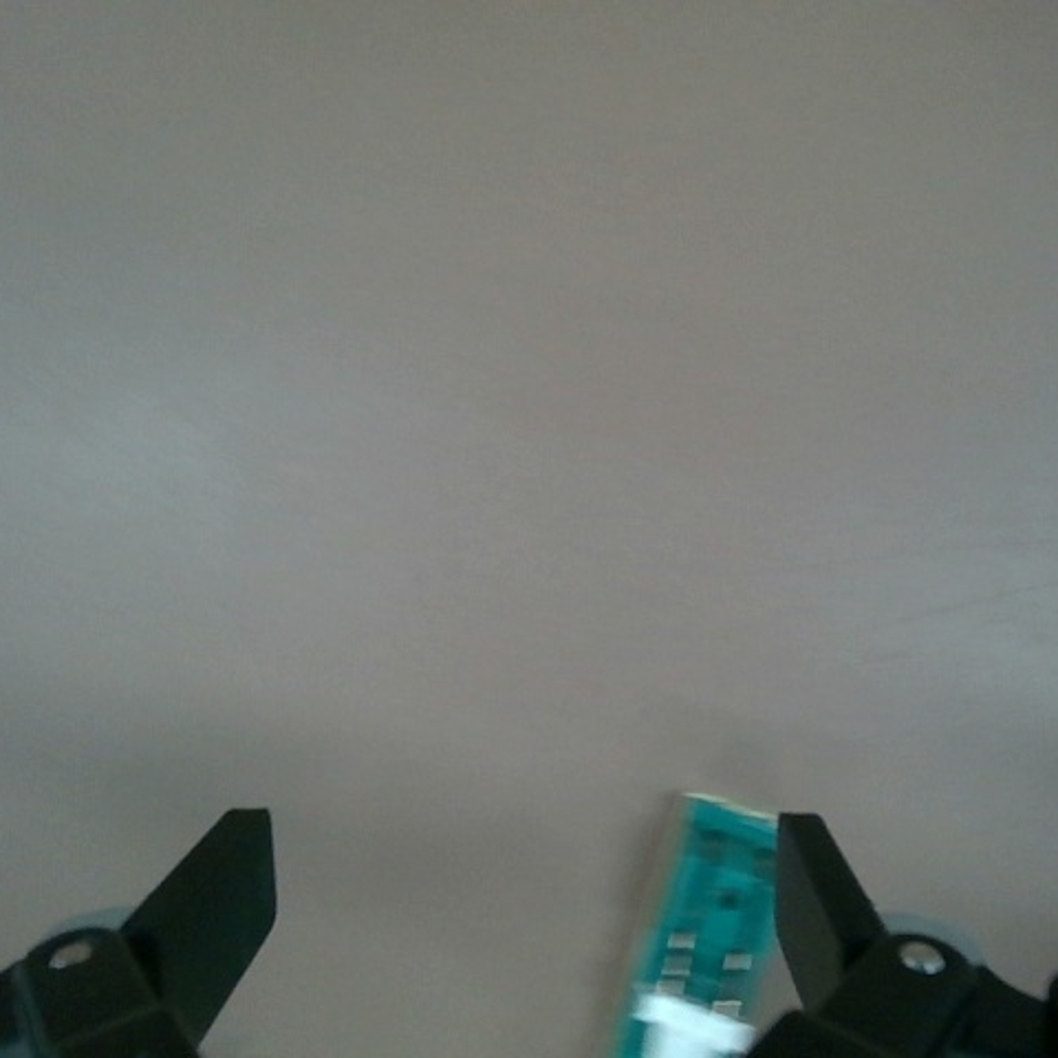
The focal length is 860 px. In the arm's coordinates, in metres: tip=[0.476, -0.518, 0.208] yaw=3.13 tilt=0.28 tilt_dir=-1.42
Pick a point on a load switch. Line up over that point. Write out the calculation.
Load switch: pixel (708, 922)
Spot straight below the gripper: (580, 768)
Offset right in the picture ~ 0.049 m
Offset up in the picture ~ -0.053 m
Picture right, in the arm's axes = (cos(yaw), sin(yaw)) = (cos(3.13), sin(3.13)) = (-1.000, 0.012)
Picture up, in the arm's axes = (-sin(yaw), cos(yaw)) = (-0.012, -1.000)
Move = offset right * picture right + offset up * picture up = 0.049 * (-1.000, 0.012) + (-0.053) * (-0.012, -1.000) = (-0.048, 0.054) m
Target = tip + move = (0.476, -0.518) + (-0.048, 0.054) = (0.428, -0.464) m
Length of the move = sqrt((-0.048)**2 + 0.054**2) = 0.072 m
Lined up before the move (within 0.02 m)? 0.072 >= 0.02, so no
